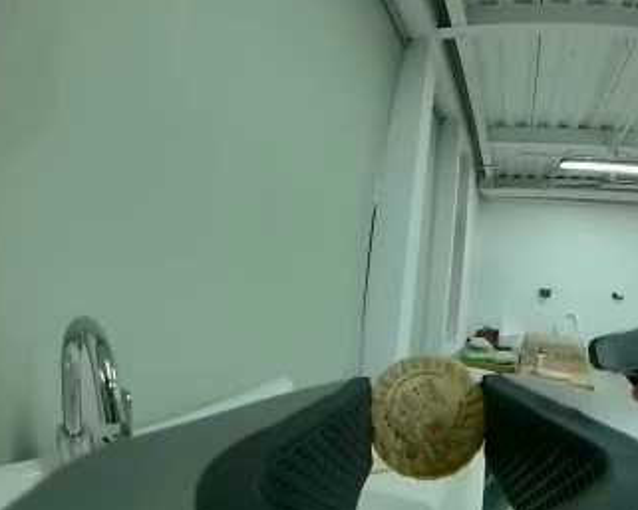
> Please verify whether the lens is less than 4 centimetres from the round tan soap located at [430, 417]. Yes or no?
no
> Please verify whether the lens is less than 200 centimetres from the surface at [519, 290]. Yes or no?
no
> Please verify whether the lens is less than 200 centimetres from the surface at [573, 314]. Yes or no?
no
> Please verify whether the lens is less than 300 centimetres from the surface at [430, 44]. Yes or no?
yes
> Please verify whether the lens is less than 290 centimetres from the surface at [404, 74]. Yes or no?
yes
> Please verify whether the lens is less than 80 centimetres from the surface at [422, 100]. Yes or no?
no
